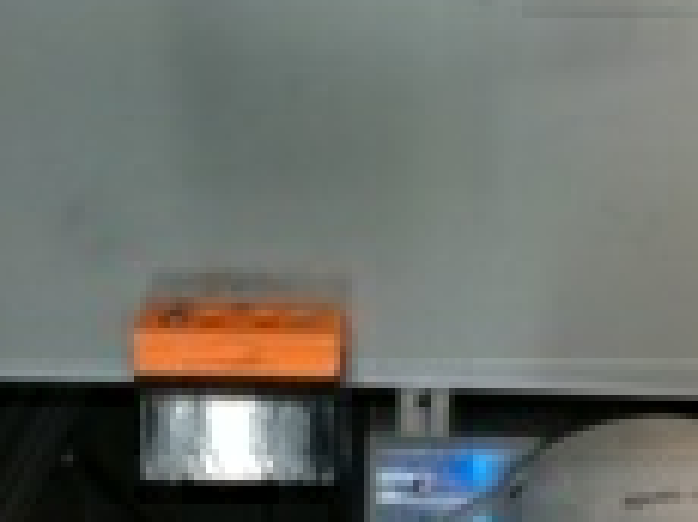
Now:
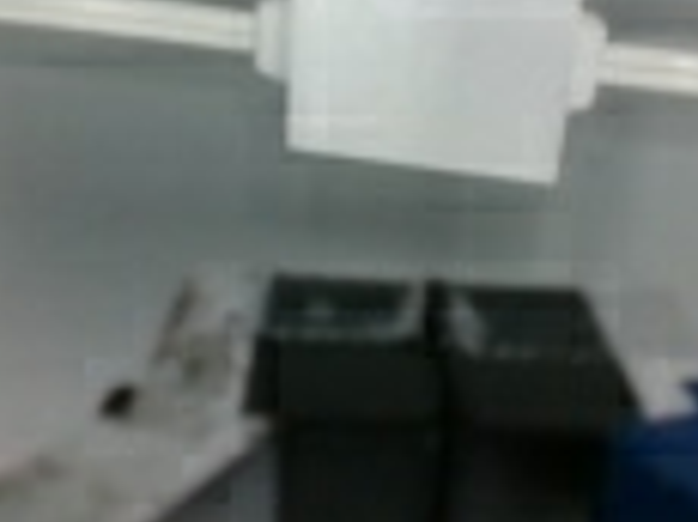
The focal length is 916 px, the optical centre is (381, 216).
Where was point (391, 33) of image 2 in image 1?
out of view
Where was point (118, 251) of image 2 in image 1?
[342, 86]
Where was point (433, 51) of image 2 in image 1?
out of view
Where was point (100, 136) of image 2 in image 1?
out of view
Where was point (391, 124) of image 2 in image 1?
out of view
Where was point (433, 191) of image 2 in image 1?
[586, 23]
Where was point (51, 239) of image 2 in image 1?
[293, 78]
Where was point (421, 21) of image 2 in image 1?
out of view
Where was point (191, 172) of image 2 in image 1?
[398, 19]
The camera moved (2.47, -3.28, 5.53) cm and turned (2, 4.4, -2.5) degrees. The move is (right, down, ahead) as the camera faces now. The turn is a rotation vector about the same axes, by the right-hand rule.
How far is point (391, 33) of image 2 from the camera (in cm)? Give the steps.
Same point in image 1: out of view, so can't triangulate
Depth by eye ≈ 13.8 cm
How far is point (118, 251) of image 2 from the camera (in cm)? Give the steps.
Same point in image 1: (342, 86)
Lens distortion: small
Corrected for the turn = (342, 86) rotated by (-2, -4.4, 2.5) degrees = (277, 115)
Parallax in x = 277 - 118 = 159 px
Pixels from centre = 277 - 381 = -104 px
Depth = (focal length × move right - pixels from centre × move ahead) / parallax = (916 × 2.47 - (-104) × 5.53) / 159 = (2262.52 - (-575.12)) / 159 = 2837.64 / 159 = 17.8 cm
